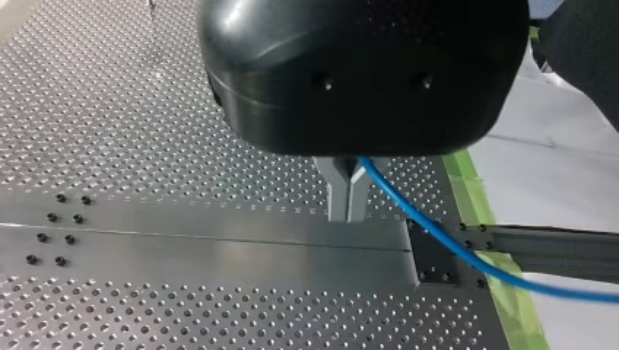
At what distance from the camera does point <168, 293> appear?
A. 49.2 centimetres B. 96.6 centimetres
A
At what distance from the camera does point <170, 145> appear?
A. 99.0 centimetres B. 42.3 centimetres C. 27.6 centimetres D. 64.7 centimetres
D
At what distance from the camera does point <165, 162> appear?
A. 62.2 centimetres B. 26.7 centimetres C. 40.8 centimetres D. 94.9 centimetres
A
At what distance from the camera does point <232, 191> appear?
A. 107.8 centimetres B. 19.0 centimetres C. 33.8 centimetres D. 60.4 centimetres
D
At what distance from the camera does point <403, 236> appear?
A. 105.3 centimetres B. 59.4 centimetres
B
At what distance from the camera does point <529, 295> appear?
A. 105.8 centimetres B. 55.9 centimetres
B
